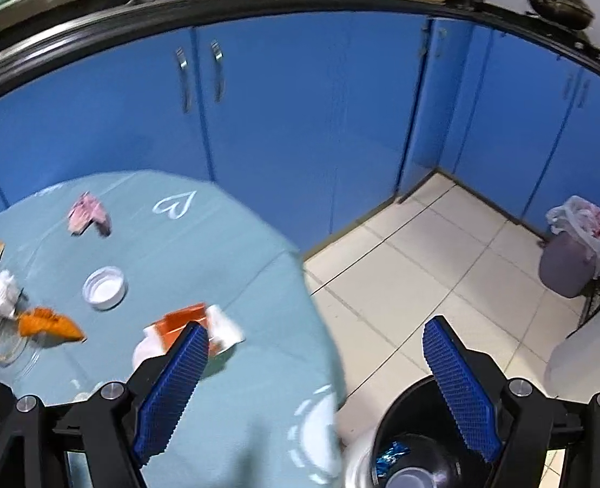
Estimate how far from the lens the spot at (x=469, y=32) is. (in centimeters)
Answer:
95.9 cm
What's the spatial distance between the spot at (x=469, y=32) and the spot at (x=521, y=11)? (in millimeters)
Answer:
585 mm
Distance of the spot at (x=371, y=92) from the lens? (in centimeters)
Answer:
81.6 cm
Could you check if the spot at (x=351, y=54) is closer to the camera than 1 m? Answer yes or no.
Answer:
Yes
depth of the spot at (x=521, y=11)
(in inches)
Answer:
42.4 in
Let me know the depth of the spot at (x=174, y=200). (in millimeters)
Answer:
356 mm
